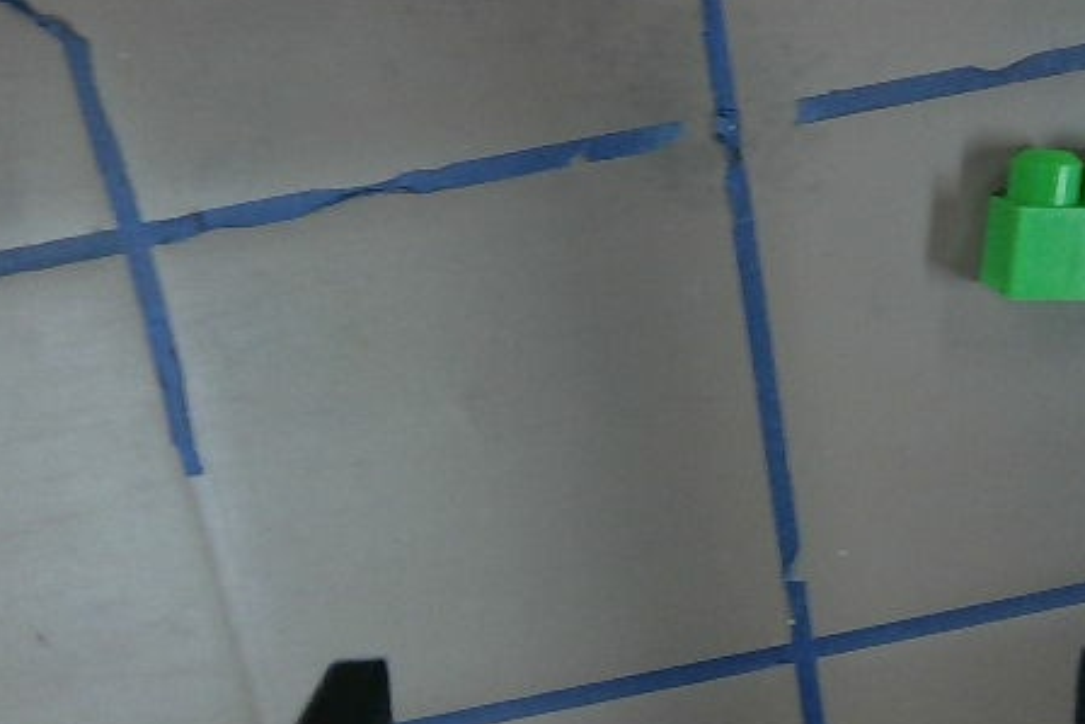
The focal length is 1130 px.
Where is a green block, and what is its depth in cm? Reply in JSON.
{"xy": [1061, 240], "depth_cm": 43.2}
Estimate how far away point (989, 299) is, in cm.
45.8
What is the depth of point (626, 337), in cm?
45.2
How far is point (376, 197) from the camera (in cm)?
43.2
